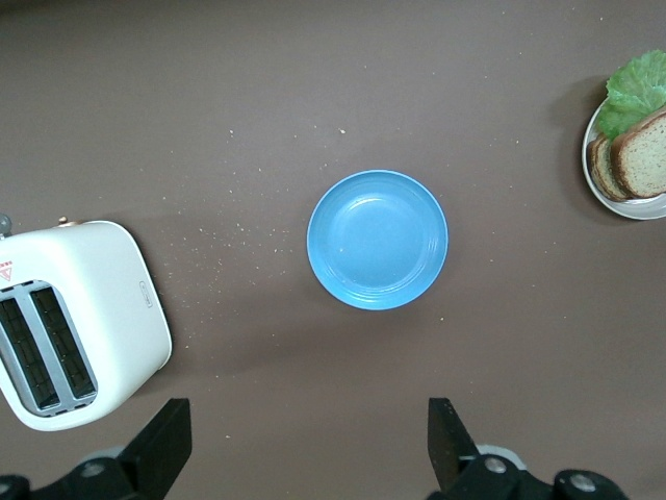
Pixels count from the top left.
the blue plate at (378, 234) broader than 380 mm no
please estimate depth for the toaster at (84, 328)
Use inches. roughly 16.9 in
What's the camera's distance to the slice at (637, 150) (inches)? roughly 21.0 in
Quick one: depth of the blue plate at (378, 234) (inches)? roughly 22.9 in
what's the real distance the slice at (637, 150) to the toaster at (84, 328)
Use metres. roughly 0.715 m
